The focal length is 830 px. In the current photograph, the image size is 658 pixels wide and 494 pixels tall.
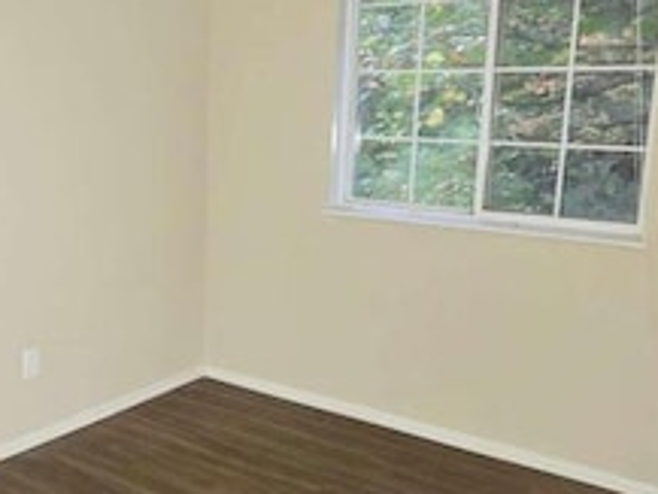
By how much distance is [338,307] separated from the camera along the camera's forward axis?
3.76m

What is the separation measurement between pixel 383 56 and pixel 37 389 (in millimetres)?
1978

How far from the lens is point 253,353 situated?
403 centimetres

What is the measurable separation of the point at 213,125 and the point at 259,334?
1.02 metres

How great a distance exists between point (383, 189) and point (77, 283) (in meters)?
1.35

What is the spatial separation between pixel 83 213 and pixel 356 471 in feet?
4.84

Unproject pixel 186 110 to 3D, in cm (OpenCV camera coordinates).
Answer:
(-66, -63, 380)

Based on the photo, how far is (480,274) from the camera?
3460 millimetres

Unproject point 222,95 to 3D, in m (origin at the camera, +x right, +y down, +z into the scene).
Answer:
(-0.51, -0.71, 3.87)

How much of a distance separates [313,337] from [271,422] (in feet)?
1.43

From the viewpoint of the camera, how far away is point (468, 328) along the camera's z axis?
3522mm

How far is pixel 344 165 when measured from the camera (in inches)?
146

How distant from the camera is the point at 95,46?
3.25 meters

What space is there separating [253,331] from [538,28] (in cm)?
176

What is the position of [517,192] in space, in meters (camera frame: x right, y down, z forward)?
(0.66, -0.21, 3.43)

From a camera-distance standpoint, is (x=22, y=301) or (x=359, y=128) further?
(x=359, y=128)

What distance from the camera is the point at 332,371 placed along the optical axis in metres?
3.83

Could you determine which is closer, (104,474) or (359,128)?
(104,474)

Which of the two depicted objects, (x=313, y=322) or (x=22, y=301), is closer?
(x=22, y=301)

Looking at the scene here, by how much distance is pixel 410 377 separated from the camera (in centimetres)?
365

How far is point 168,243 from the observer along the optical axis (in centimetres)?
383
